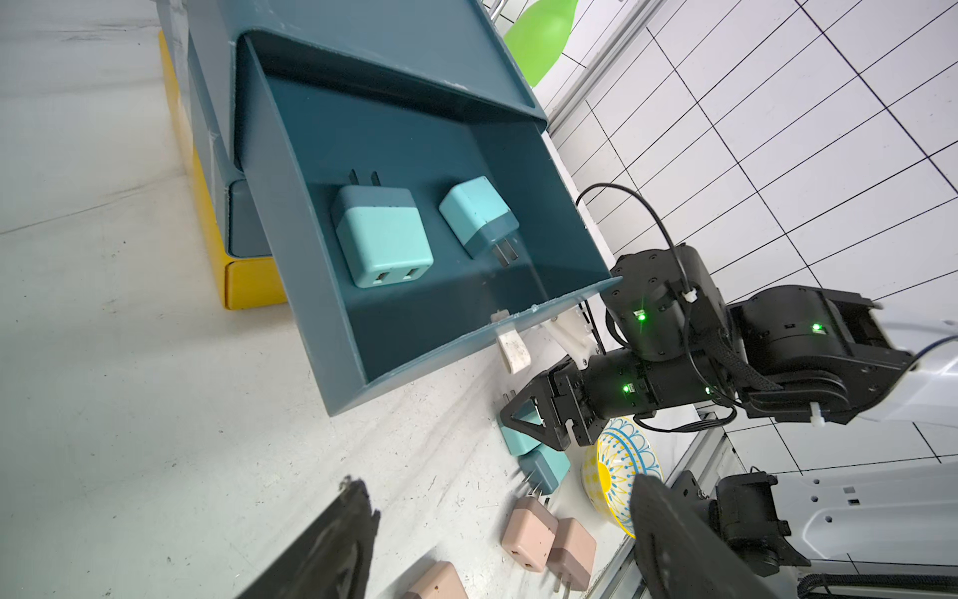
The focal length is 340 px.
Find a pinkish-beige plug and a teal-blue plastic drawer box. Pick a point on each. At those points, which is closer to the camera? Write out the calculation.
Pinkish-beige plug: pixel (534, 525), depth ≈ 32.3 cm
Teal-blue plastic drawer box: pixel (400, 128), depth ≈ 23.2 cm
Depths: 23.2 < 32.3
Answer: teal-blue plastic drawer box
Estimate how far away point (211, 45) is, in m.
0.126
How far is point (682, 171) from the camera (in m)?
0.676
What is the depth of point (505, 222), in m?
0.230
